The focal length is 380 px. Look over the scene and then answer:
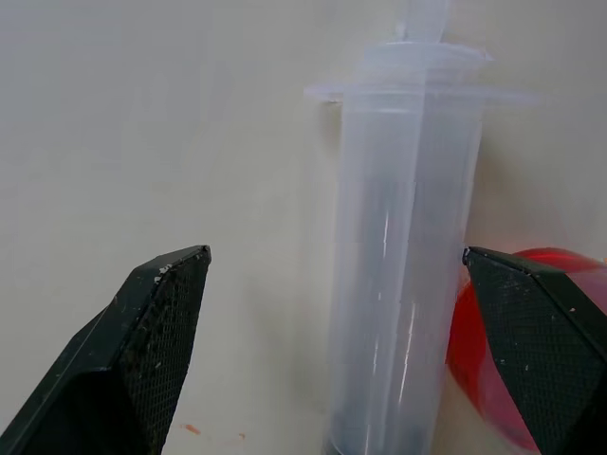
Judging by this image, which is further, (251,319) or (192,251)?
(251,319)

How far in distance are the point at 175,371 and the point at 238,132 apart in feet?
0.224

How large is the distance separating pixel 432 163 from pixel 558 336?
0.047 m

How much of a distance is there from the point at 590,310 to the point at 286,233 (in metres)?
0.079

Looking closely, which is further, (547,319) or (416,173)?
(416,173)

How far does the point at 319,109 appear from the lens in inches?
4.29

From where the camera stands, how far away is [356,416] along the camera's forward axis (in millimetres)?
112

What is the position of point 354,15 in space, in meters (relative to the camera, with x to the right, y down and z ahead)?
(0.013, -0.058, 0.101)

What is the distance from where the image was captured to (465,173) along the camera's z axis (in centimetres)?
9.7

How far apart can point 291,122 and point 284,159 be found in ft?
0.036

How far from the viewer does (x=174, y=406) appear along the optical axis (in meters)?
0.075

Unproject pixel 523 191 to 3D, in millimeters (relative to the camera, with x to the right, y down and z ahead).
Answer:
(67, -11, 114)

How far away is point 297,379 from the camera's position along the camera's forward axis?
0.131 metres

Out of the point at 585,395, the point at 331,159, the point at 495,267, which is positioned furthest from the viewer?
the point at 331,159

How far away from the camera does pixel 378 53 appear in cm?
10.2

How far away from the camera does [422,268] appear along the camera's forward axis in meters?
0.100

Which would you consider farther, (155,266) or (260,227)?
(260,227)

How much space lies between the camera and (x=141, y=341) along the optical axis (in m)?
0.062

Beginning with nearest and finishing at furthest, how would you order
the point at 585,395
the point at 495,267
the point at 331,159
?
the point at 585,395 → the point at 495,267 → the point at 331,159

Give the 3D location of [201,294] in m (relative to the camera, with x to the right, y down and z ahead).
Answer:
(-0.027, 0.017, 0.096)

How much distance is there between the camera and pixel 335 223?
12.1 cm

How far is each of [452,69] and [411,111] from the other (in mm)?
19
